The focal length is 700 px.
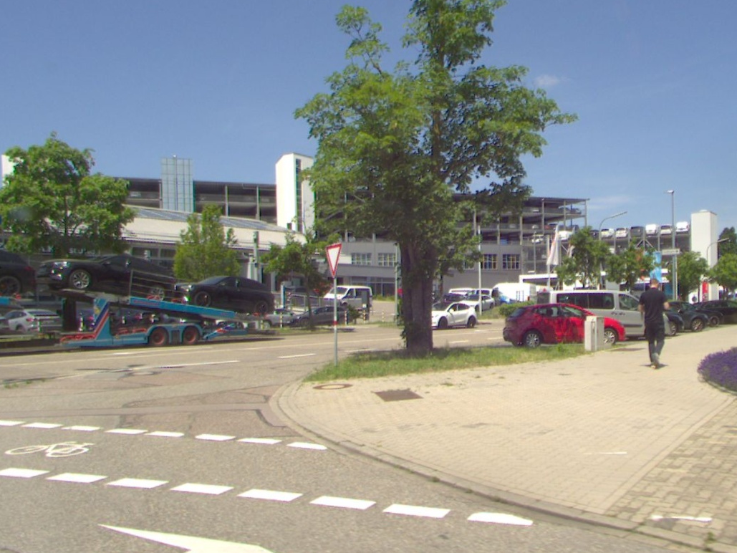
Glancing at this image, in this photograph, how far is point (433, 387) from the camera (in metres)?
12.9

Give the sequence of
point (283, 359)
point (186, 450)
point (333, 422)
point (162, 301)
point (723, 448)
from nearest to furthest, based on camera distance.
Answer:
point (723, 448) → point (186, 450) → point (333, 422) → point (283, 359) → point (162, 301)

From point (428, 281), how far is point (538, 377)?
591 cm

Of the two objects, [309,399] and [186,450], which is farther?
[309,399]

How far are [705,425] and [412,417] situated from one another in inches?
158

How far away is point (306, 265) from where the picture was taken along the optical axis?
37901 mm

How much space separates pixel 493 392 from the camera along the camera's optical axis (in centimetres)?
1177

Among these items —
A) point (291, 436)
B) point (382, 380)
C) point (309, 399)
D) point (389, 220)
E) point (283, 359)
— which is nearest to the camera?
point (291, 436)

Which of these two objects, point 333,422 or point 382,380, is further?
point 382,380

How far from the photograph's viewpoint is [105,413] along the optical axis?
36.8 feet

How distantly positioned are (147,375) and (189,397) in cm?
421

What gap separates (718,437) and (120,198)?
1046 inches

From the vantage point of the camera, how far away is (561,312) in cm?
2222

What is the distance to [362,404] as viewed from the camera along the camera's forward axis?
11.5m

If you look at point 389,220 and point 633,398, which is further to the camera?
point 389,220

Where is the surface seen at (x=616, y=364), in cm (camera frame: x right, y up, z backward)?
(574, -194, -1563)

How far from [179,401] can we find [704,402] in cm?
854

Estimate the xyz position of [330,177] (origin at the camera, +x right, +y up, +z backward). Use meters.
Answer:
(-0.78, 2.08, -15.85)

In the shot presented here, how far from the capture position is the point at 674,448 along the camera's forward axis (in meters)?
7.06

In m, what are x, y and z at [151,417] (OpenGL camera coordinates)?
(-3.16, -2.01, -10.80)

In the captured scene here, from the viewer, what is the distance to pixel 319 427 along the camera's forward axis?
975 cm

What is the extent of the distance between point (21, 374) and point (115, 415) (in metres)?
7.72

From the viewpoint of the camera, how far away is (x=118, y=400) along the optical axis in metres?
12.8
